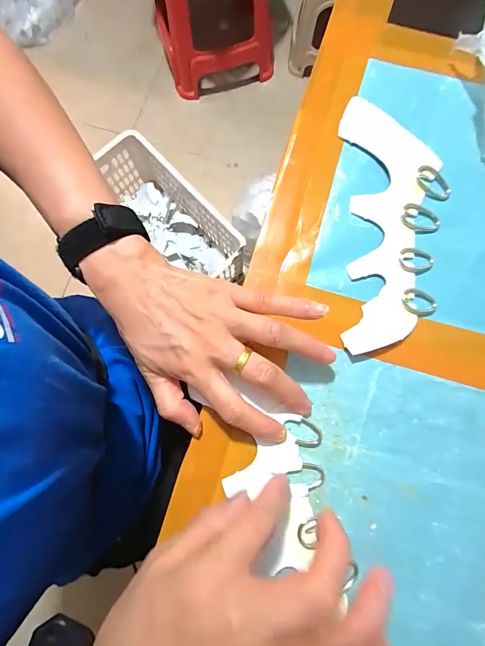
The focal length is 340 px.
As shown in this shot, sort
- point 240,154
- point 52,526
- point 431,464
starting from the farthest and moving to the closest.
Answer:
1. point 240,154
2. point 431,464
3. point 52,526

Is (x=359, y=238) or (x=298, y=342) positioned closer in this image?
(x=298, y=342)

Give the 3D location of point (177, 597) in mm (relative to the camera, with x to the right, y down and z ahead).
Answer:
(-31, 130, 160)

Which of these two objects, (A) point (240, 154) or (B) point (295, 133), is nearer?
(B) point (295, 133)

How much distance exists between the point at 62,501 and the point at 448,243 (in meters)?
0.349

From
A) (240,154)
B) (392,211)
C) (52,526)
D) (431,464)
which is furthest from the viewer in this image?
(240,154)

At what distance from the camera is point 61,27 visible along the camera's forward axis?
1163 millimetres

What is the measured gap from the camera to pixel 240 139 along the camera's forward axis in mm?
1096

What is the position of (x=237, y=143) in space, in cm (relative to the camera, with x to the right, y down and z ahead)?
(-1.7, -58.7, 110.3)

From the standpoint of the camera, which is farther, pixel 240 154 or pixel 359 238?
pixel 240 154

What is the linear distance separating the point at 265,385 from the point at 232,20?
1513 millimetres

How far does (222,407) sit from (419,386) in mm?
151

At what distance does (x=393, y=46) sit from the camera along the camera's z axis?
1.028ft

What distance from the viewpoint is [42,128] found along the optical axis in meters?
0.236

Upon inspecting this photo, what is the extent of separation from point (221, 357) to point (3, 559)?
0.163 m

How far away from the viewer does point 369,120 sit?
11.48 inches

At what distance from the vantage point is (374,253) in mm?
274

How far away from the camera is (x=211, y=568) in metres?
0.166

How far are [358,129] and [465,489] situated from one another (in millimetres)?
297

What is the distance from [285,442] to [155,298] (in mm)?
142

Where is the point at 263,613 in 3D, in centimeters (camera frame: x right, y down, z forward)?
(1.0, 13.1, 15.2)

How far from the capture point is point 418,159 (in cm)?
28.4

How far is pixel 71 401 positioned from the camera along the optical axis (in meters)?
0.243
